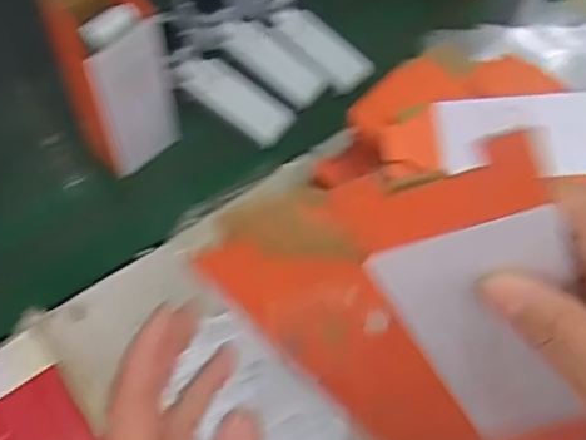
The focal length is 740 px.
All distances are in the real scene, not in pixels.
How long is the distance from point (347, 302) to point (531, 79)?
346 mm

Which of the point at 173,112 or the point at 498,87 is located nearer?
the point at 498,87

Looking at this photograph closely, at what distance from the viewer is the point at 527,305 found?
0.249 m

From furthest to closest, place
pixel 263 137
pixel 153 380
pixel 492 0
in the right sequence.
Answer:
pixel 492 0
pixel 263 137
pixel 153 380

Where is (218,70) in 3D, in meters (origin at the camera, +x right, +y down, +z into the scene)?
(-0.072, -0.144, 0.711)

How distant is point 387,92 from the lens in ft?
1.791

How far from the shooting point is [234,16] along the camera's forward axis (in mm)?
726

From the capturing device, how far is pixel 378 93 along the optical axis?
54.6 cm

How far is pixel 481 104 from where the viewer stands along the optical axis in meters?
0.511

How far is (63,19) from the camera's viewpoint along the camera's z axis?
1.789ft

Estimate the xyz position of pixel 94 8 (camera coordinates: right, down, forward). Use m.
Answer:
(-0.151, -0.161, 0.558)

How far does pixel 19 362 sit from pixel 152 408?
34.0cm

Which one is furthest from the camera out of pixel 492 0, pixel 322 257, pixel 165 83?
pixel 492 0

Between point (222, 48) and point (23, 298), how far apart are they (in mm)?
312

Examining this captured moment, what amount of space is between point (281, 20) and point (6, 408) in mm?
440

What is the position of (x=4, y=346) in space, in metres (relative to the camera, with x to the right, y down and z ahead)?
(-0.232, 0.101, 0.594)

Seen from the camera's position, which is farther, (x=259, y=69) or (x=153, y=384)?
(x=259, y=69)

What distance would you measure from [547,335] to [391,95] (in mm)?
319

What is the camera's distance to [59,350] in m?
0.610

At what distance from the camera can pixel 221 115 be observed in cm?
70.0

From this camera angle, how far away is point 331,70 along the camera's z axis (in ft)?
2.384
